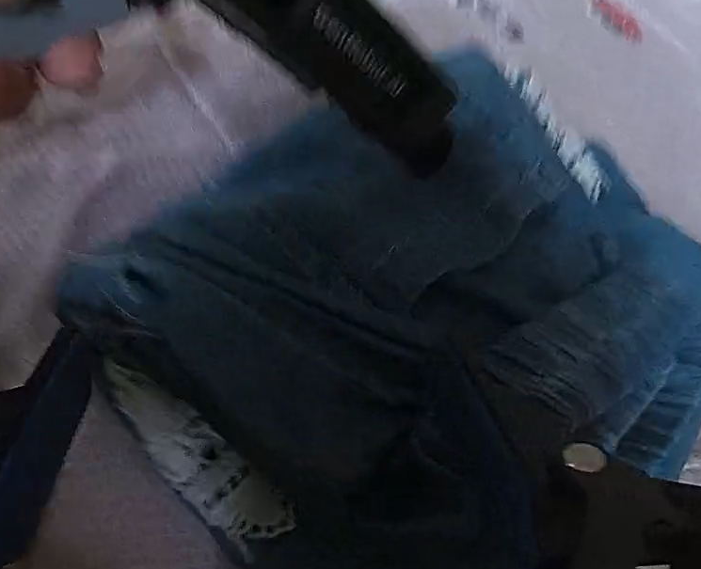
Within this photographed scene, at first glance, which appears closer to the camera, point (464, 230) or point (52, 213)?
point (464, 230)

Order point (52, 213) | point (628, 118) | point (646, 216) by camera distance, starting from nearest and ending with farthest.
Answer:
point (52, 213) < point (646, 216) < point (628, 118)

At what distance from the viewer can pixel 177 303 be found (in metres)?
0.130

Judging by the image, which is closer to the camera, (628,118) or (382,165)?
(382,165)

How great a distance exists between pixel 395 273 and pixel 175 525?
0.094 m

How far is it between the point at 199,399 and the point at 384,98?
77 millimetres

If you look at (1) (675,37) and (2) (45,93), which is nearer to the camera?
(2) (45,93)

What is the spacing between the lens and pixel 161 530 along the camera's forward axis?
150 millimetres

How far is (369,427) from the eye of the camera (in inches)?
5.09

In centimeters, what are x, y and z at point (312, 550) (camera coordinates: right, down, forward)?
(-0.7, 6.9, 13.8)

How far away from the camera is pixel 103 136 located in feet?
0.649

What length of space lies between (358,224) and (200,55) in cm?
12.8

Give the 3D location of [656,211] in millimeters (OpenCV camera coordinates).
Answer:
(168, -33, 281)

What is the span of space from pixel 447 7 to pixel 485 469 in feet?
0.981

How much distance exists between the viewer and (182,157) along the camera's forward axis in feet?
0.662

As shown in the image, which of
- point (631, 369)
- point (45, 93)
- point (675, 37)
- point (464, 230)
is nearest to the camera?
point (631, 369)

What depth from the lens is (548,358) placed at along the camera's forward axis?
0.441ft

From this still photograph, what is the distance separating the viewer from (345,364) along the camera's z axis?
133 millimetres

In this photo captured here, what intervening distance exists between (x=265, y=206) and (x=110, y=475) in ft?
0.304

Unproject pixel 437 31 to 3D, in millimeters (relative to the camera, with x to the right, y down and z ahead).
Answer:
(52, -140, 301)

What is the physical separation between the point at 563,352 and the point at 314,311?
0.205 ft

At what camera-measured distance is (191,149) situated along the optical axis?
205mm

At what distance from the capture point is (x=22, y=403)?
83mm
